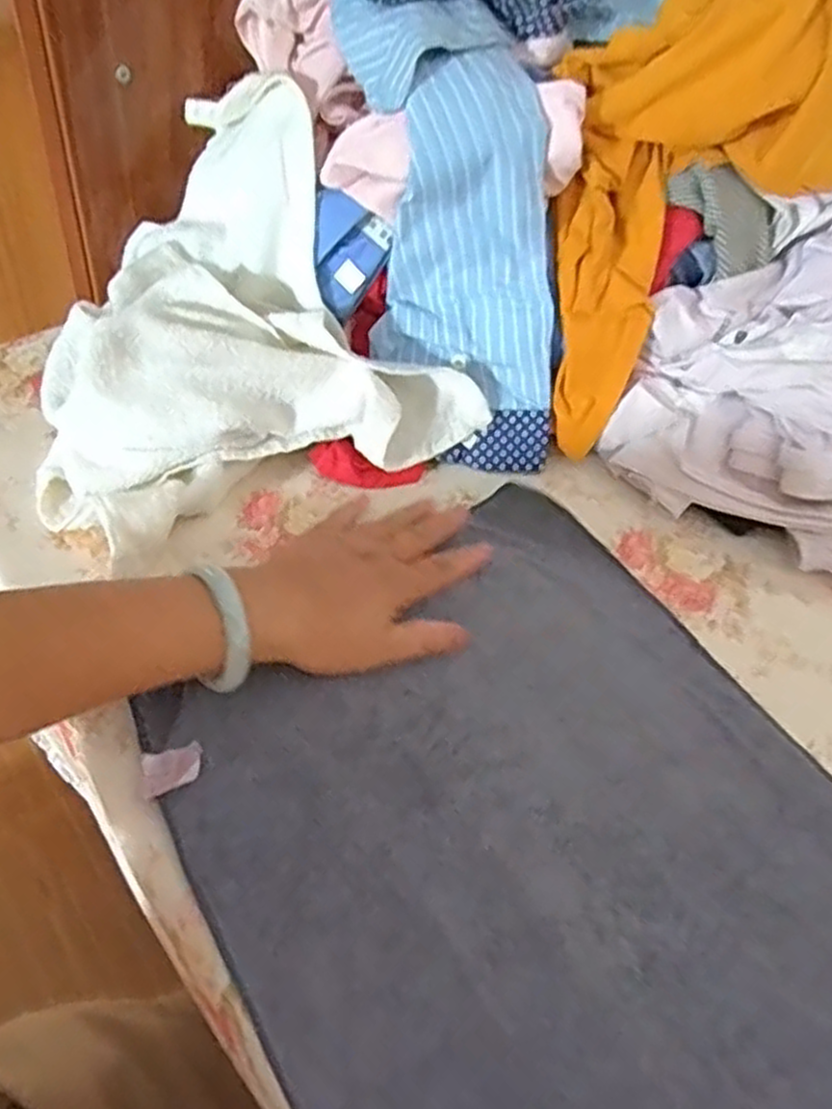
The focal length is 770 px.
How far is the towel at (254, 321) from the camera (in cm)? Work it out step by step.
Edges: (284, 76), (116, 559)
Real size: about 36.7 cm
Apparent size = sqrt((284 - 116)^2 + (559 - 76)^2) = 511 px
Distance = focal length * real size / apparent size = 770 * 36.7 / 511 = 55.3 cm
